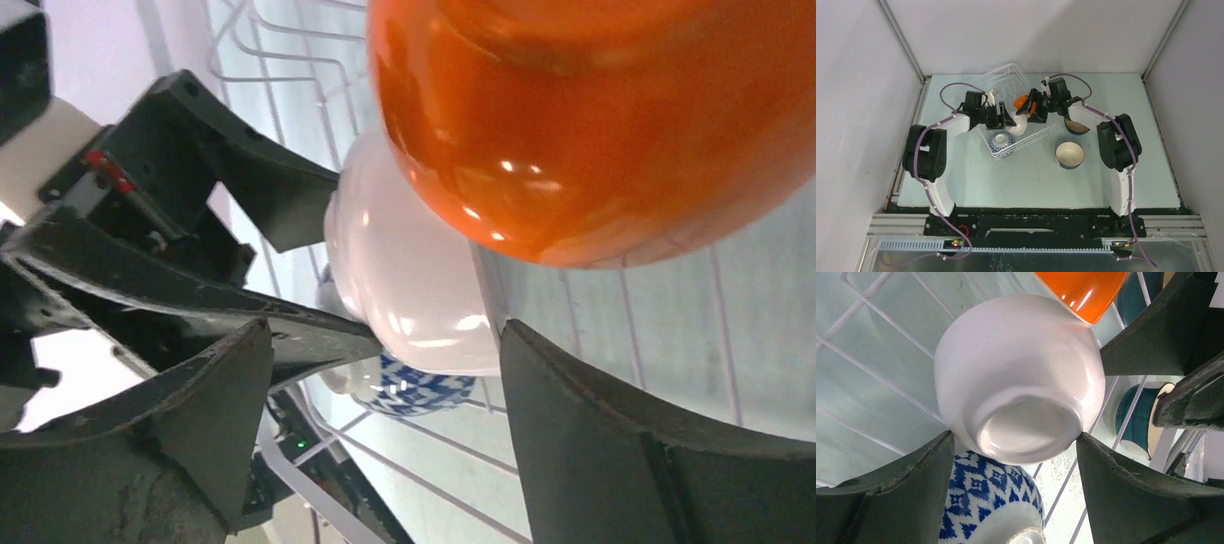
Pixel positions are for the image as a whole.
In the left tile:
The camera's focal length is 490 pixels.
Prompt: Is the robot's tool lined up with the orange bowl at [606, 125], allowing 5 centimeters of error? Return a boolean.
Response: false

